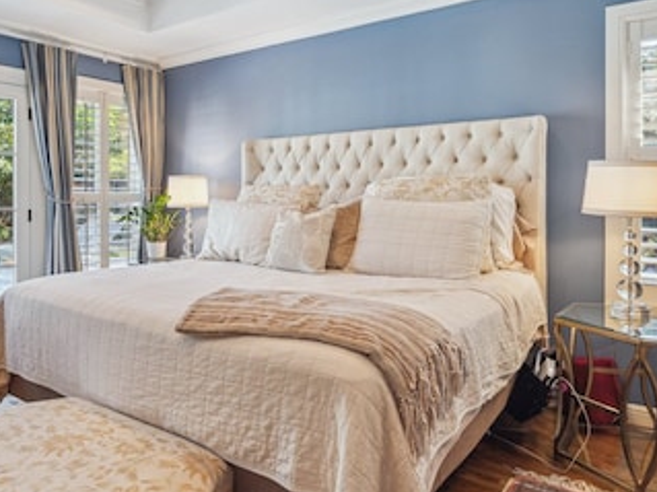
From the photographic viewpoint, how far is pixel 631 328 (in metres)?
2.51

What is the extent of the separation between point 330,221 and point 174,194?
1.83 m

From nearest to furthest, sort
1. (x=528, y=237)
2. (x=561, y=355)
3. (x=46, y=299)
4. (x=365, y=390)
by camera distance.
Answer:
(x=365, y=390)
(x=46, y=299)
(x=561, y=355)
(x=528, y=237)

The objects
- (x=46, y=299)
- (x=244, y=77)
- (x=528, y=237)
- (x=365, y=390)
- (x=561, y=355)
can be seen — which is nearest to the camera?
(x=365, y=390)

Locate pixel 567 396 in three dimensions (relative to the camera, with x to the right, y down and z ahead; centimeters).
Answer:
(109, 69, 280)

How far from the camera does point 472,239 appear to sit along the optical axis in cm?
283

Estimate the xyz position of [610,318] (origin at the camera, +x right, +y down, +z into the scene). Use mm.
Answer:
(1225, 306, 2664)

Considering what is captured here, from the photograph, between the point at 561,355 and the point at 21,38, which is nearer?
the point at 561,355

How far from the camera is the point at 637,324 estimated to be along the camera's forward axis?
101 inches

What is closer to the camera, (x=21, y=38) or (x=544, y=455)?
(x=544, y=455)

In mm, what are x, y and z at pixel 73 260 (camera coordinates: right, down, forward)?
(-2103, 113, 4149)

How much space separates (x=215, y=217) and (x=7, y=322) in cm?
160

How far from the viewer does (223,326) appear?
5.78 ft

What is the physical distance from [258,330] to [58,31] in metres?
3.40

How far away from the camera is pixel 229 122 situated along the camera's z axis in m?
4.57

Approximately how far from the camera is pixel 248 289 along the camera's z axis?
2386 millimetres

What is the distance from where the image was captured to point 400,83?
12.2ft

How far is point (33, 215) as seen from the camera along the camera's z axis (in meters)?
4.00

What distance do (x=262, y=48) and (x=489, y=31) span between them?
1.80 metres

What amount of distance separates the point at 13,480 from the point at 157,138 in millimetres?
4028

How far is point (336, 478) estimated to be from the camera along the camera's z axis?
1.51 m

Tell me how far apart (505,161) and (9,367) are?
116 inches
